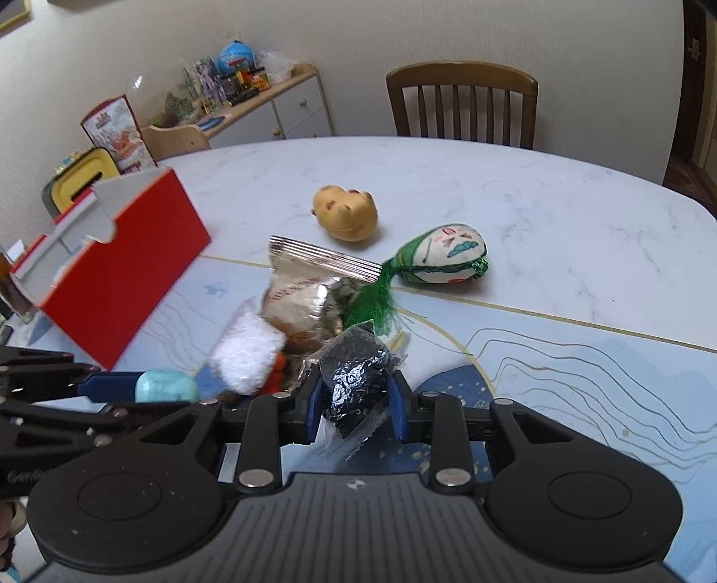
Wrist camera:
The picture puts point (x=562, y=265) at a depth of 25.6 centimetres.
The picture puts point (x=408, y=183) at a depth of 38.3 centimetres.
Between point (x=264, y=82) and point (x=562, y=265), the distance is 104.1 centimetres.
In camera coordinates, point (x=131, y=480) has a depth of 4.7 centimetres.
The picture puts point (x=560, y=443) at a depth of 6.1 centimetres.
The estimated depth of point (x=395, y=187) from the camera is 38.1 centimetres.
